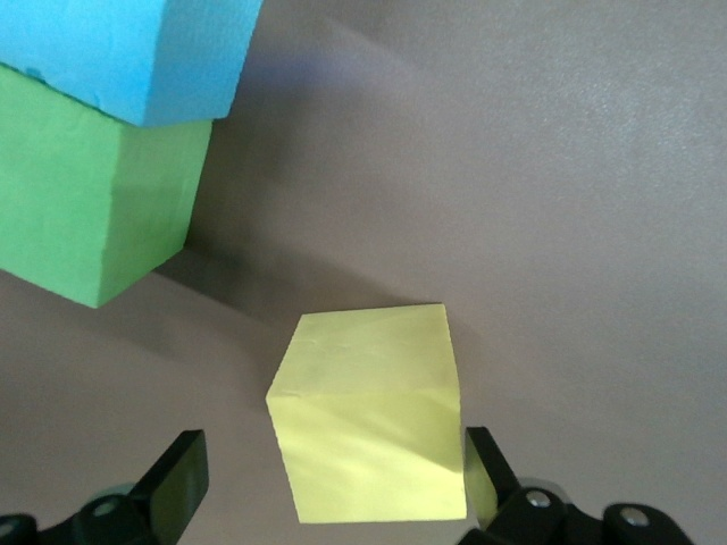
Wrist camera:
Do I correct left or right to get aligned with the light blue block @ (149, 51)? left
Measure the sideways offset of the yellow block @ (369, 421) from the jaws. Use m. right 0.012
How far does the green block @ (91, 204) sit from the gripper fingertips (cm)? 11.2
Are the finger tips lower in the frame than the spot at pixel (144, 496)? no
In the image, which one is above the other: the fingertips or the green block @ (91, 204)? the green block @ (91, 204)
